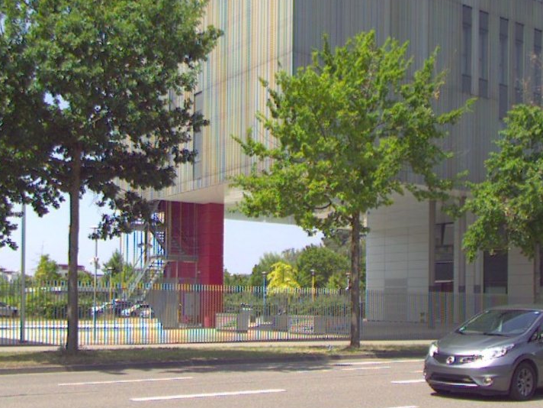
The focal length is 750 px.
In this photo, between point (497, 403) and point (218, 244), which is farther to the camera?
point (218, 244)

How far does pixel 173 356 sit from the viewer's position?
19026 millimetres

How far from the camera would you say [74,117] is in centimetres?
1902

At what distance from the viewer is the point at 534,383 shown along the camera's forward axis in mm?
13545

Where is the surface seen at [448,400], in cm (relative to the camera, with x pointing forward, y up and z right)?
(1093, -273, 253)

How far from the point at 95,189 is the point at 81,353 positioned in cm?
702

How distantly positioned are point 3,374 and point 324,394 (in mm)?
6810

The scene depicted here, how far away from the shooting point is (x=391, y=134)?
29.8m

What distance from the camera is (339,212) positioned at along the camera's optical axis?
1049 inches

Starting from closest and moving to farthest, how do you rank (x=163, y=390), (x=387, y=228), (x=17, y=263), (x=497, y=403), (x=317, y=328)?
(x=497, y=403) < (x=163, y=390) < (x=17, y=263) < (x=317, y=328) < (x=387, y=228)

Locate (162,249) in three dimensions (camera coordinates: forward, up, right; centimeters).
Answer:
(4227, -248, -629)

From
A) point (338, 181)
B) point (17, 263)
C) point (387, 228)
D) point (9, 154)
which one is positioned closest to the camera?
point (9, 154)

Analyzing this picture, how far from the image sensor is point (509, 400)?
11104mm

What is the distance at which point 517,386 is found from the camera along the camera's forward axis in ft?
42.0

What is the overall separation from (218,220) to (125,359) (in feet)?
85.4

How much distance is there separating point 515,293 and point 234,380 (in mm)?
30906

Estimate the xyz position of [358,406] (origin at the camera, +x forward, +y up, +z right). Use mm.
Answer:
(10269, -2660, 1179)

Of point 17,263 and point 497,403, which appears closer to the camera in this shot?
point 497,403

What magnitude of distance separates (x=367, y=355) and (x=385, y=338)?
829 cm

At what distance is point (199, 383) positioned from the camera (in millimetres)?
13117

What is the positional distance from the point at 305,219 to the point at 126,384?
50.6 feet

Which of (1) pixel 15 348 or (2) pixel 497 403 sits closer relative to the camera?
(2) pixel 497 403

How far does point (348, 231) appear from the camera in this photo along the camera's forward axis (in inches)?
995
